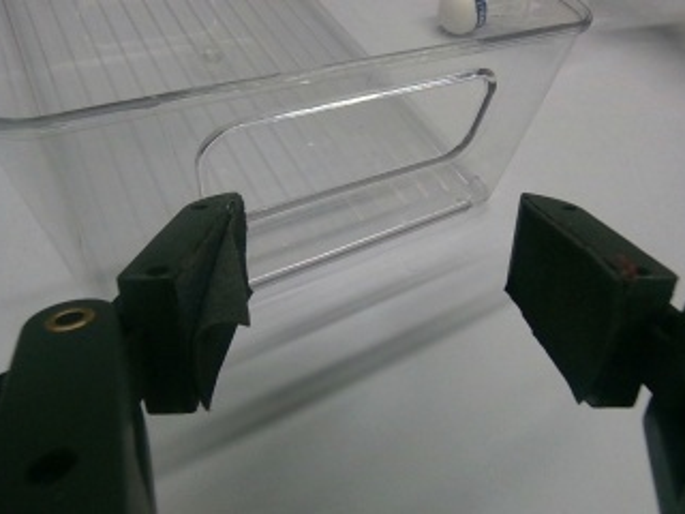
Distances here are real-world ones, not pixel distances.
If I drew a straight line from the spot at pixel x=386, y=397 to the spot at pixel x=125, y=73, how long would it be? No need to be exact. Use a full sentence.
A straight line from the spot at pixel x=386, y=397 to the spot at pixel x=125, y=73 would be 183 mm long.

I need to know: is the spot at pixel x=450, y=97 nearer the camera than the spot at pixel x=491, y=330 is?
no

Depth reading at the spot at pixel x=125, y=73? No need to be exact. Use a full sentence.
The camera is separated from the spot at pixel x=125, y=73 by 213 mm.

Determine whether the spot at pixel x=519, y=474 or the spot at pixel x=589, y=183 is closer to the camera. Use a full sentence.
The spot at pixel x=519, y=474 and the spot at pixel x=589, y=183 differ in depth, and the closer of them is the spot at pixel x=519, y=474.

